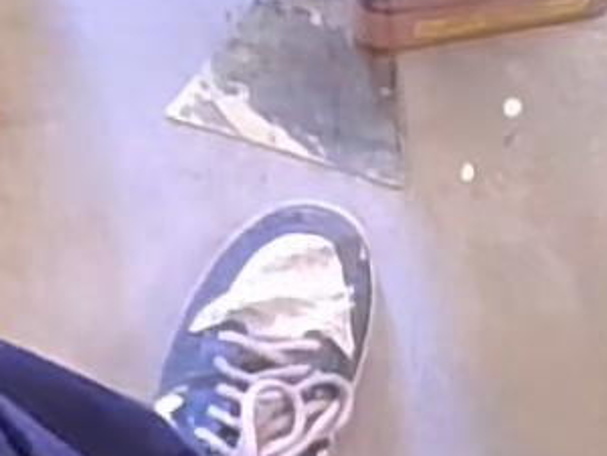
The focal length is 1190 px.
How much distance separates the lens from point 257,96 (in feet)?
2.496

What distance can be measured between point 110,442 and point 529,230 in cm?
31.6

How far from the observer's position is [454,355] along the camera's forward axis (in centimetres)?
74.8

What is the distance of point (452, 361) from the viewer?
747 mm

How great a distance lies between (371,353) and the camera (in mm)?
744

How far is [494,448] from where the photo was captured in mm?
746

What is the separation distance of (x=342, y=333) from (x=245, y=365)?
2.38 inches

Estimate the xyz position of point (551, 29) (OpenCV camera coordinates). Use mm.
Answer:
(156, -126, 739)

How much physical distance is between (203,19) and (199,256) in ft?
0.480

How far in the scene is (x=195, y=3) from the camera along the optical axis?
765mm

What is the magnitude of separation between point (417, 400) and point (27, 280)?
0.813 ft

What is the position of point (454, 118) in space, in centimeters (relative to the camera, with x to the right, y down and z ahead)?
(9.5, -6.9, 74.9)

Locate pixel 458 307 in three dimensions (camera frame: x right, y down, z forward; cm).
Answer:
(9.7, 5.0, 74.7)

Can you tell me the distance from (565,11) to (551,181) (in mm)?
110

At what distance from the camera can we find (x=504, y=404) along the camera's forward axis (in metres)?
0.747

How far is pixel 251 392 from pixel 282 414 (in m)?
0.020

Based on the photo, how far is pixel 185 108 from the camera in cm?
76.4

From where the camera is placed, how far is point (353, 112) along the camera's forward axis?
0.755m
